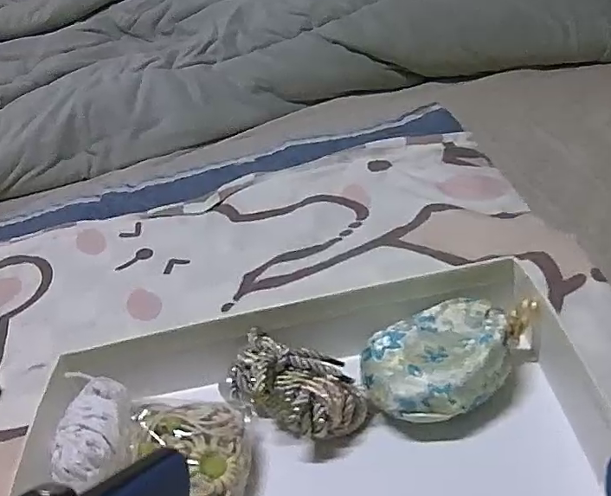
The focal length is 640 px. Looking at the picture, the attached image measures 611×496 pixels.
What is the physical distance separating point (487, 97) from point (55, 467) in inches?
25.77

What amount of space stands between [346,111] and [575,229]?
377 mm

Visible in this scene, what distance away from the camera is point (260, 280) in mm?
521

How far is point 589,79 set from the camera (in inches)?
30.58

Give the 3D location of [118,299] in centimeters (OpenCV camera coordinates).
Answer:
(-16.3, 4.3, 54.2)

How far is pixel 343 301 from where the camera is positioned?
1.342 feet

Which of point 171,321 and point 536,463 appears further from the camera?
point 171,321

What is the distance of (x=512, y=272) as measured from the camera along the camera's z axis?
0.401 metres

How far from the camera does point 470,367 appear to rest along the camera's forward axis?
34.0 centimetres

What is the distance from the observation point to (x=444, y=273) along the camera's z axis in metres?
0.404

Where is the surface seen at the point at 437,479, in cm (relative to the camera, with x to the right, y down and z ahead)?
(6.8, 12.3, 32.3)

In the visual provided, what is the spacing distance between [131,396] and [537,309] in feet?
0.850

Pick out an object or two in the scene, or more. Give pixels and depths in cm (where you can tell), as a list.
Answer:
- rumpled grey duvet [251, 31]: 83.7 cm
- blue-flowered fabric pouch [440, 369]: 34.4 cm
- striped braided cord knot [302, 380]

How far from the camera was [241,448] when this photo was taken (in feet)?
1.124

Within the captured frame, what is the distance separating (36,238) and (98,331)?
0.183 metres

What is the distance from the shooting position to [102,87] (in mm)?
823

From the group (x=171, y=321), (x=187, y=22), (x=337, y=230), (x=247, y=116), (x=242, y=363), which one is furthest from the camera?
(x=187, y=22)

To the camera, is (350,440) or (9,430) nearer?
(350,440)
